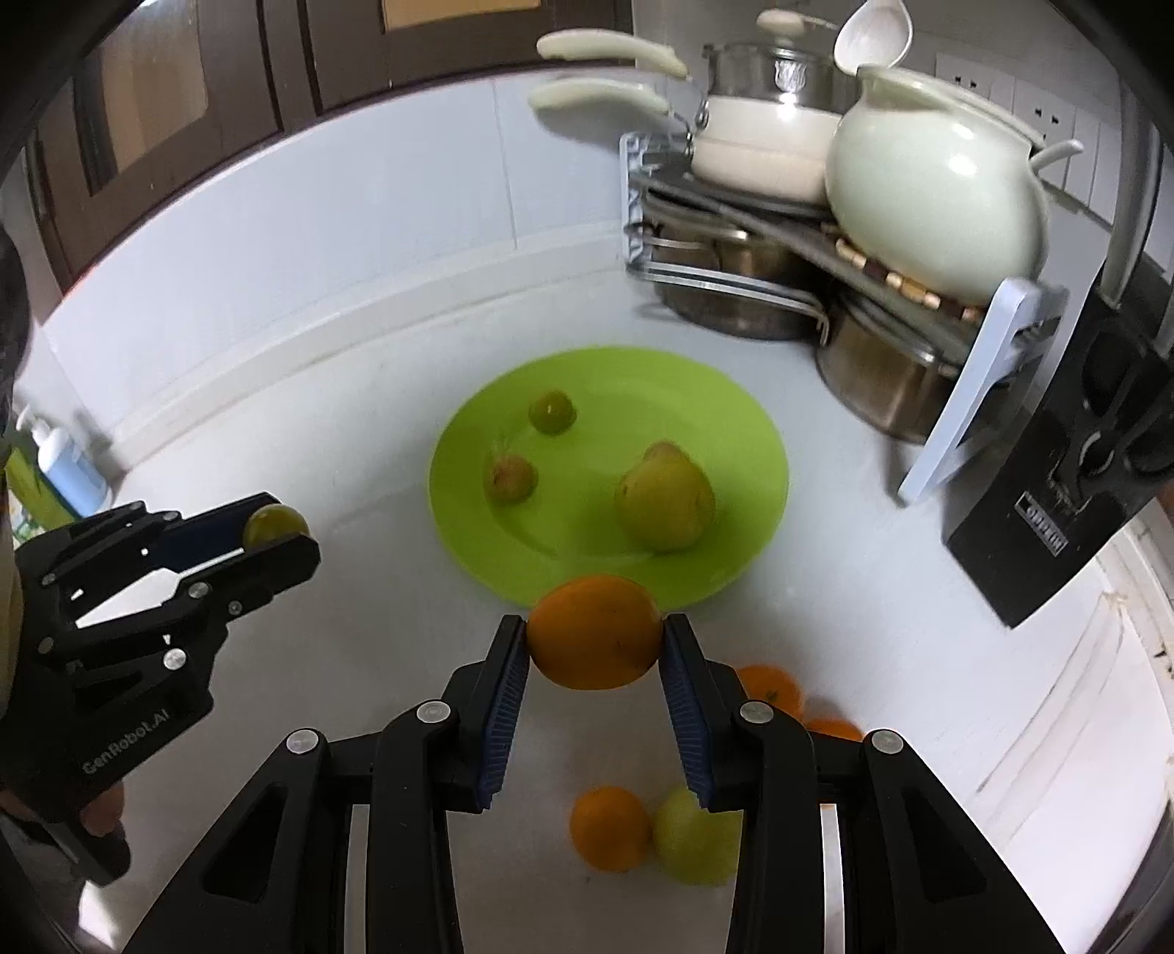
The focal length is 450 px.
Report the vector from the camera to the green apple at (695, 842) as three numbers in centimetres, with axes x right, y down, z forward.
(3.5, 12.0, 12.4)
